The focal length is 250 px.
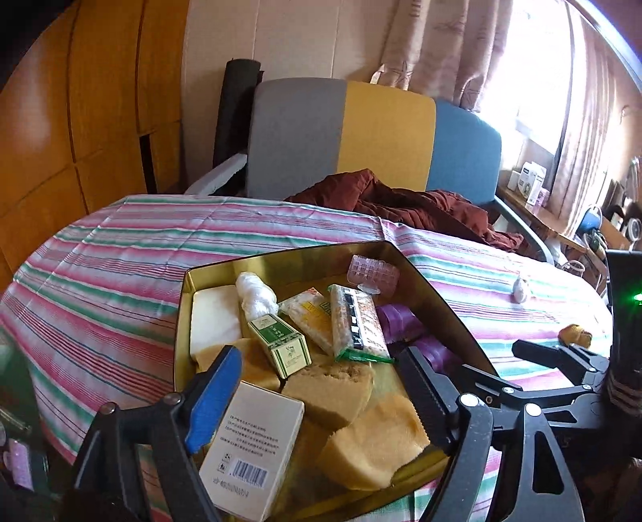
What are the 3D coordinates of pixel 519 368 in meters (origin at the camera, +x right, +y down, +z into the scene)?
(0.284, 0.123, 0.248)

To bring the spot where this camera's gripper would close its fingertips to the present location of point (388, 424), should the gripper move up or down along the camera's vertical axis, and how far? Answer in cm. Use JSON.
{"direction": "down", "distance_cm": 6.9}

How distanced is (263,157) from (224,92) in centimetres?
41.3

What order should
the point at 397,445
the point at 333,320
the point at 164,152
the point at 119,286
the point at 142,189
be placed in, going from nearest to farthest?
the point at 397,445 → the point at 333,320 → the point at 119,286 → the point at 142,189 → the point at 164,152

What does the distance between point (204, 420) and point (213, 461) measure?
0.281ft

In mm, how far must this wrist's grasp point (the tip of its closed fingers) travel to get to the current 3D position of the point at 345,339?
93

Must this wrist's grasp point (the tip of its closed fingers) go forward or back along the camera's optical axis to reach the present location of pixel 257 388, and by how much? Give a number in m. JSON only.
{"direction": "forward", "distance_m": 0.033}

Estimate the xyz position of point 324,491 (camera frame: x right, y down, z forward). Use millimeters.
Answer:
(4, 174, 150)

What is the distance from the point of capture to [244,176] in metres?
0.957

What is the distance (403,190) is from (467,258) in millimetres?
281

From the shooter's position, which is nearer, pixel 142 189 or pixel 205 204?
pixel 205 204

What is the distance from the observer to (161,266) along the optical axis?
1.117 feet

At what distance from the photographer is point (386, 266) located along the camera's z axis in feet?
1.045

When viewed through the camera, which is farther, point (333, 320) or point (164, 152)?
point (164, 152)

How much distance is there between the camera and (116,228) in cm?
42.2

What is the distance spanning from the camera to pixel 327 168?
91.8cm

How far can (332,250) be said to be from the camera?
32.2cm

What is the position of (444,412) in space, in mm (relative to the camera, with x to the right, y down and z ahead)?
(44, 46, 69)

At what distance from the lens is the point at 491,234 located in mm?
590

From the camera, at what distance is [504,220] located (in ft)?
4.029

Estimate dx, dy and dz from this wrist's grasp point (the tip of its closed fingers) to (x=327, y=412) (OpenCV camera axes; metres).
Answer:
(0.006, 0.064, 0.036)

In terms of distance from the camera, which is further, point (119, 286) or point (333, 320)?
point (119, 286)

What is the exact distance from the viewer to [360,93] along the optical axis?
766mm

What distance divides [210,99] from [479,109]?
1.360 m

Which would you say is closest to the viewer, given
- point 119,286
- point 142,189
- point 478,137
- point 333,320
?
point 333,320

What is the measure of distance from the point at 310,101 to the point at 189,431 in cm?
105.9

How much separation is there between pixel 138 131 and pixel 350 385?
1.213 metres
